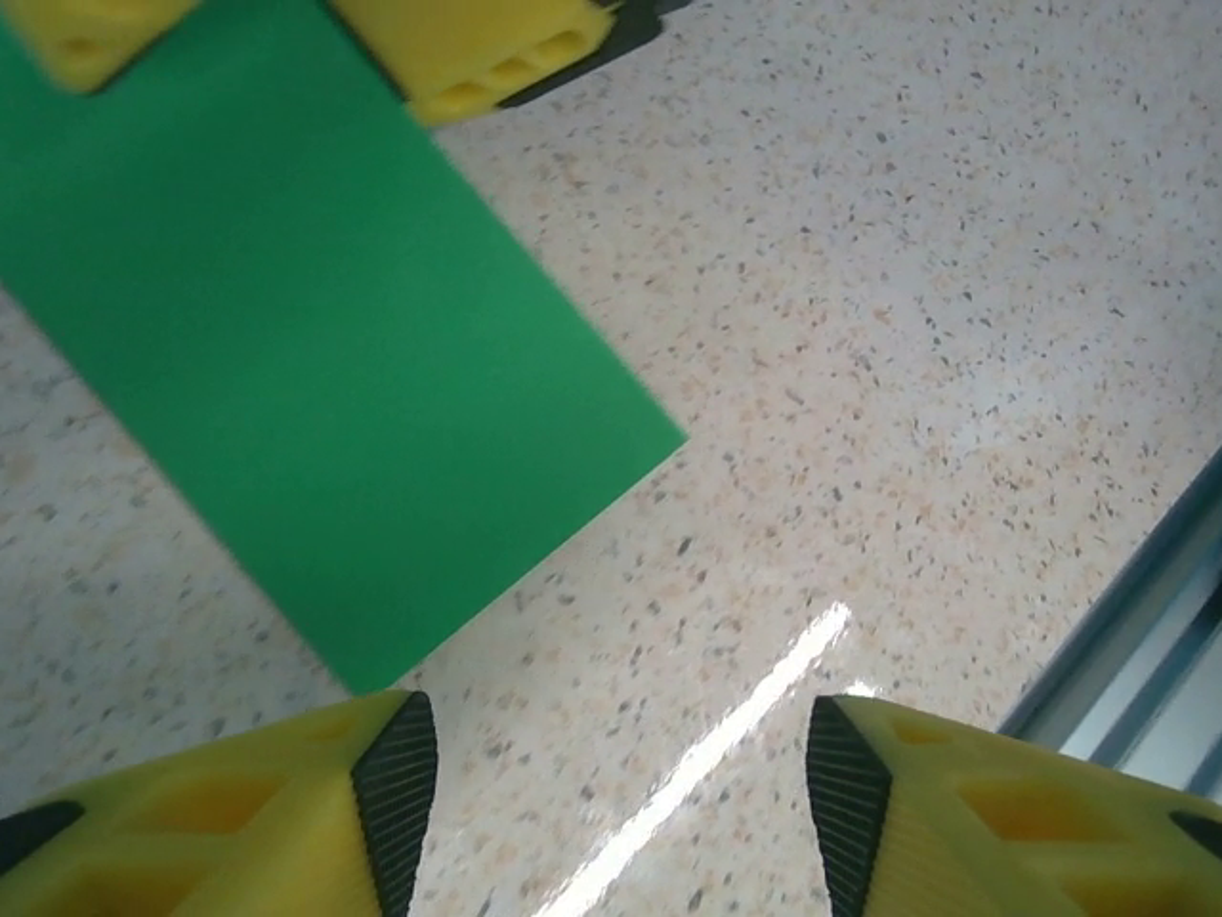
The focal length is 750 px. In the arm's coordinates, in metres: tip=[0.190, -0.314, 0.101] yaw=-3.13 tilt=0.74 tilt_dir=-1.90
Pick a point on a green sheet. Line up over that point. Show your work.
Green sheet: at (252, 253)
Going straight down, the gripper lands at: (514, 677)
Offset right in the image ~ -0.061 m
Offset up in the image ~ 0.088 m
Image right, in the arm's axes = (cos(yaw), sin(yaw)) = (cos(-3.13), sin(-3.13)) = (-1.000, -0.012)
Image up, in the arm's axes = (-sin(yaw), cos(yaw)) = (0.012, -1.000)
Move = offset right * image right + offset up * image up = -0.061 * (-1.000, -0.012) + 0.088 * (0.012, -1.000) = (0.062, -0.087) m
Target = tip + move = (0.190, -0.314) + (0.062, -0.087) = (0.252, -0.401) m
Length of the move = sqrt(0.062**2 + (-0.087)**2) = 0.107 m
Already lined up (within 0.02 m)? 0.107 >= 0.02, so no
